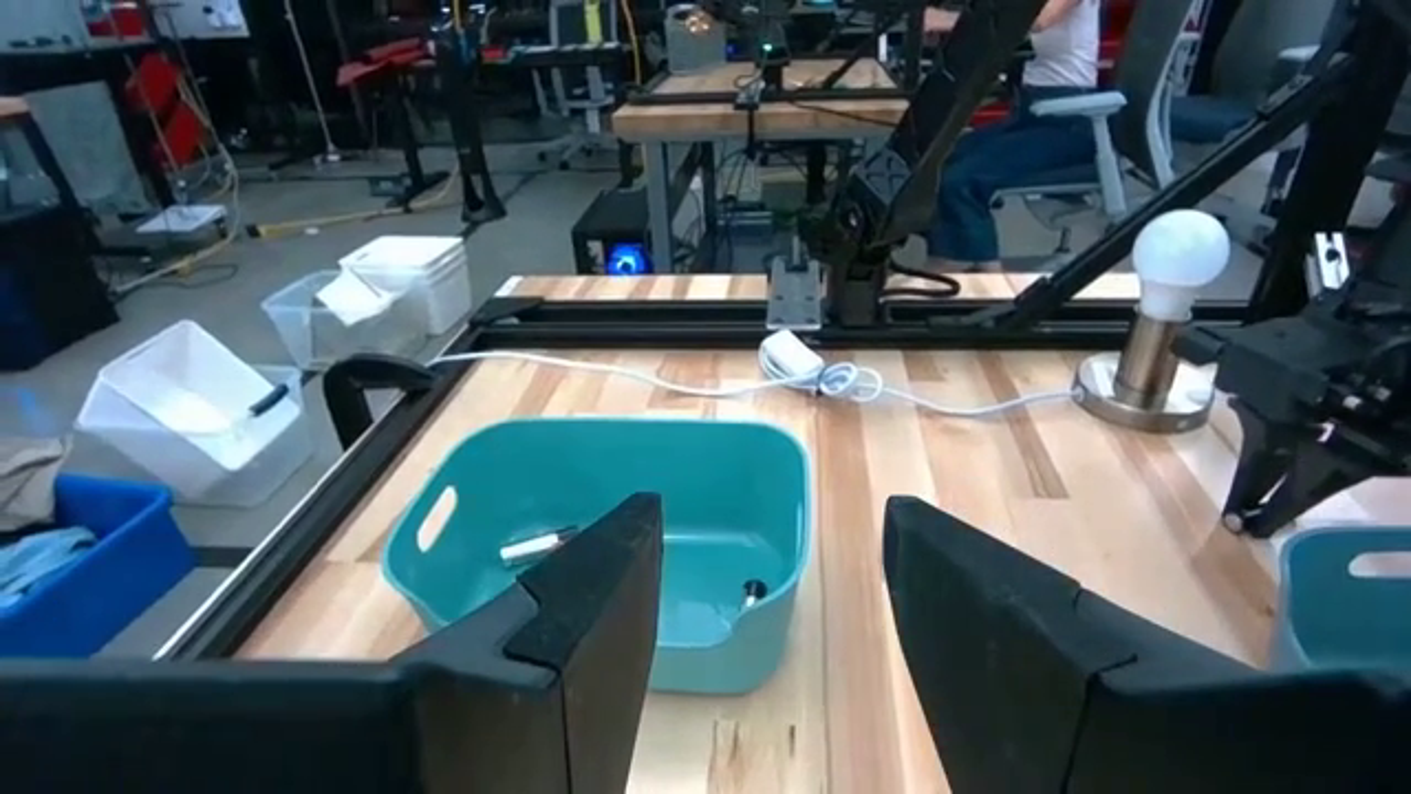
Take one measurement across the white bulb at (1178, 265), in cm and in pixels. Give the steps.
True size ≈ 5.2 cm
Edges: (1138, 236), (1202, 283)
Size in pixels = √((1202 − 1138)² + (283 − 236)²) = 79 px
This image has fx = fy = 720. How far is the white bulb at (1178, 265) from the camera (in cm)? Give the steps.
Distance = focal length × true size / size in pixels = 720 × 5.2 / 79 = 47.4 cm
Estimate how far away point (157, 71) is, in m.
3.626
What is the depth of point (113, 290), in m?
3.213
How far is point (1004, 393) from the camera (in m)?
0.579
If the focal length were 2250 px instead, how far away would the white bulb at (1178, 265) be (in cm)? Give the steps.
Distance = focal length × true size / size in pixels = 2250 × 5.2 / 79 = 148.1 cm
